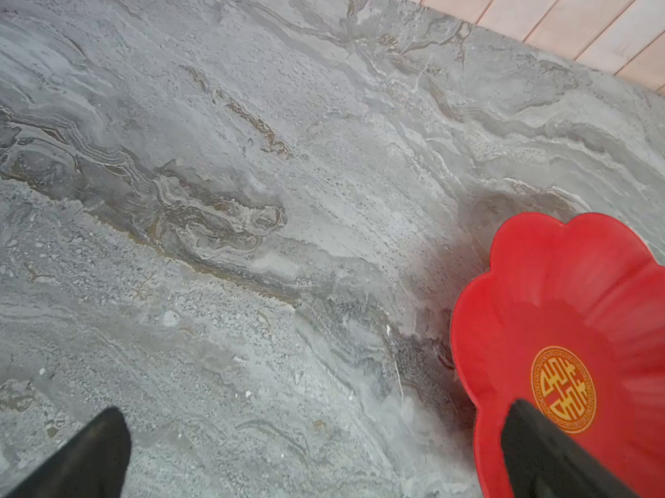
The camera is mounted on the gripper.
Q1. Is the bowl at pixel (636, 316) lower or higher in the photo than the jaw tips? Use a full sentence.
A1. In the photo, the bowl at pixel (636, 316) appears higher than the jaw tips.

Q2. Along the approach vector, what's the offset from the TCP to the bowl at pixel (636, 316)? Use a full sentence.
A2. The forward offset of the bowl at pixel (636, 316) from the gripper's fingertips along the approach axis is 18.6 centimetres.

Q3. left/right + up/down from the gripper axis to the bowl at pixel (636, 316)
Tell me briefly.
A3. Move 27.7 centimetres right and 13.5 centimetres down.

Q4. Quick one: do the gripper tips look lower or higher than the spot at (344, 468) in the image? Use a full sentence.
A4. The gripper tips are higher in the image.

